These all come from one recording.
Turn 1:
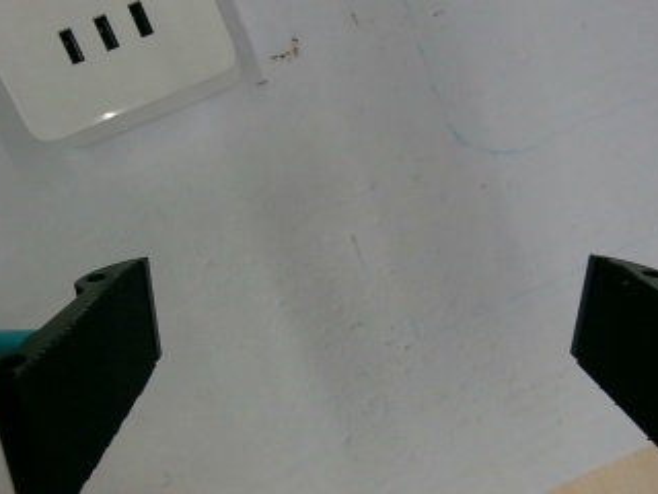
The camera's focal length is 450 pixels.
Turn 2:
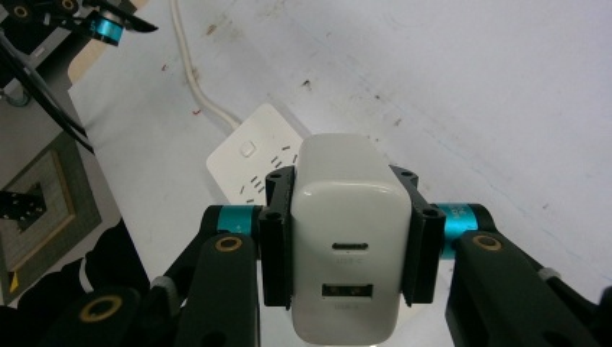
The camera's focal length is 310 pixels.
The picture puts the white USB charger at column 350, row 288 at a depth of 3.3 inches.
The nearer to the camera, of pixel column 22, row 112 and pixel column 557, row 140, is pixel column 557, row 140.
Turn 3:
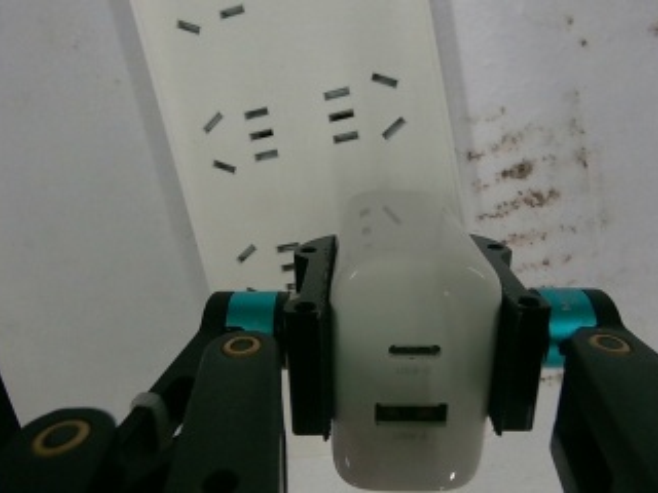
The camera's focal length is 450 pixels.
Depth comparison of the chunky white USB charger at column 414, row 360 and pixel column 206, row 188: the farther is pixel column 206, row 188.
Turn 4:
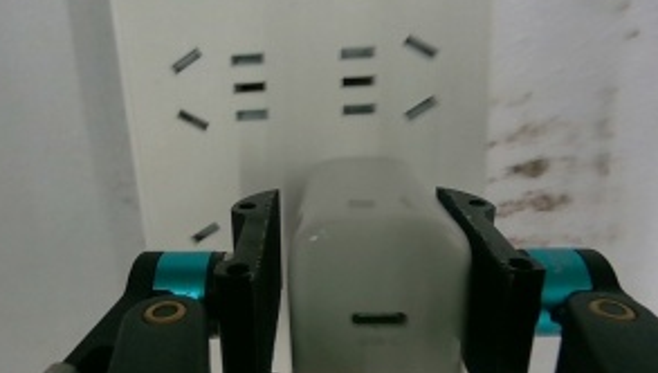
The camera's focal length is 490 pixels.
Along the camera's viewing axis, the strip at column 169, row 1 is 4.4 inches out.
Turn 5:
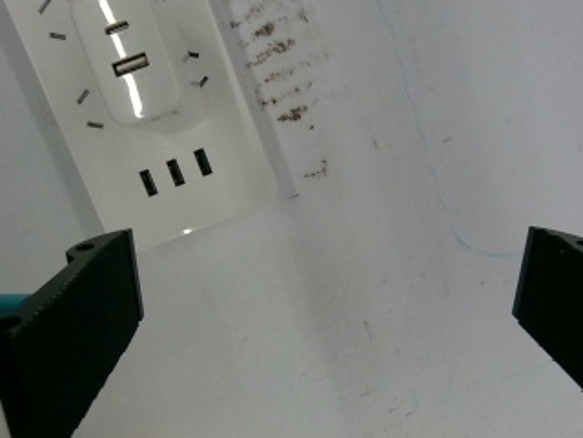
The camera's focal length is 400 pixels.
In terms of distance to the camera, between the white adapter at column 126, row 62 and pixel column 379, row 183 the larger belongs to pixel column 379, row 183.
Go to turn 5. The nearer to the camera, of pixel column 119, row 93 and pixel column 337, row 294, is pixel column 119, row 93.
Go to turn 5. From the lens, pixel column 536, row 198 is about 8.7 inches away.
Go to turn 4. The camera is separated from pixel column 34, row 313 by 6.3 inches.
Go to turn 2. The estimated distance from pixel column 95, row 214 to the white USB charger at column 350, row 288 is 70.4 inches.
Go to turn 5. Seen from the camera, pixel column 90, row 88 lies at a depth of 7.1 inches.
